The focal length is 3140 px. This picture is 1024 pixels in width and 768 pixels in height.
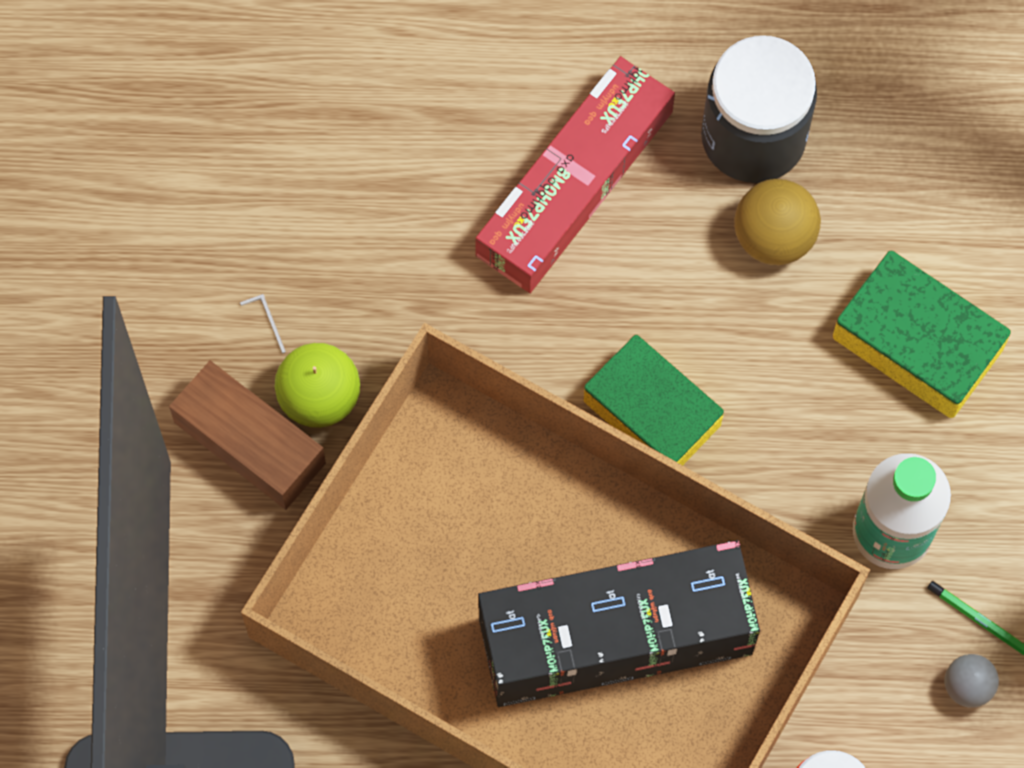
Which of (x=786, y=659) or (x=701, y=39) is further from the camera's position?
(x=701, y=39)

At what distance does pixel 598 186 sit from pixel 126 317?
380 mm

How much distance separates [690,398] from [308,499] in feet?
0.986

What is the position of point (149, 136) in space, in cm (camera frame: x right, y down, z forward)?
(-28.7, -19.6, 248.6)

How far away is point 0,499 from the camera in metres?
2.389

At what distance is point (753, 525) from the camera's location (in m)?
2.336

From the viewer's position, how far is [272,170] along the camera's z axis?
247.7cm

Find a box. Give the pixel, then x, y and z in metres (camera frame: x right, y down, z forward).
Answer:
(618, 623), at (0.077, 0.174, 2.279)

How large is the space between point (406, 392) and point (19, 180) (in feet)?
1.172

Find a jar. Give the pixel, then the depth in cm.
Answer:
(758, 109), 237.9 cm

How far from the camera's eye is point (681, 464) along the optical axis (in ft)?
7.837

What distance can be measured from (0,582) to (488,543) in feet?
1.212

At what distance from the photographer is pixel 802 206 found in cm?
240.1

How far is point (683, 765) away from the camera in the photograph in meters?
2.321

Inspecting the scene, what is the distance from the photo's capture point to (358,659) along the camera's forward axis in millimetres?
2347

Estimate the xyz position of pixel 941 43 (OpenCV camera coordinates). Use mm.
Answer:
(344, -273, 2514)

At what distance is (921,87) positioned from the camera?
8.208ft
